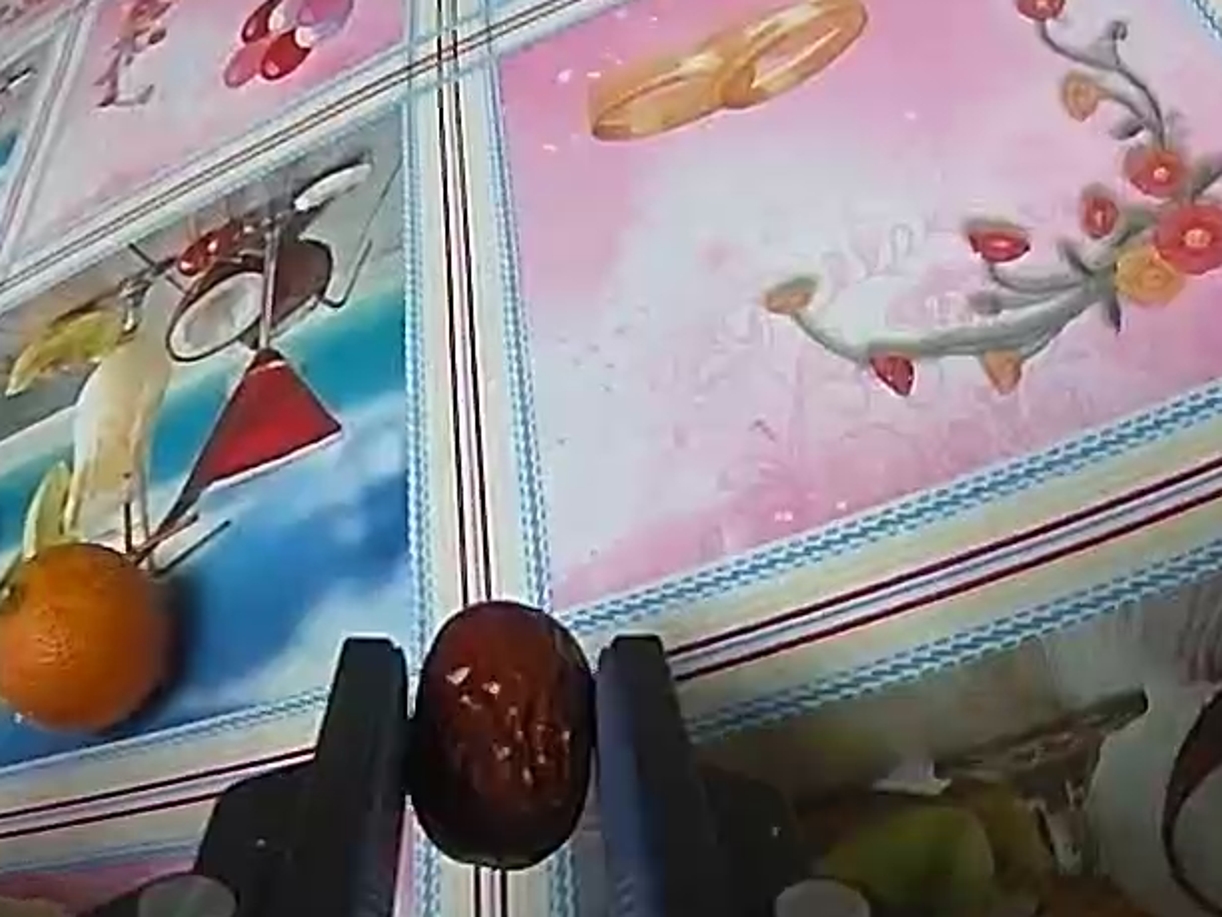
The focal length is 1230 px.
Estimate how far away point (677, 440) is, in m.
0.175
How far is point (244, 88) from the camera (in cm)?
30.0
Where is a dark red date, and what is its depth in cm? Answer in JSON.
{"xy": [500, 738], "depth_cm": 11.4}
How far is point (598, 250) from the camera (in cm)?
20.5
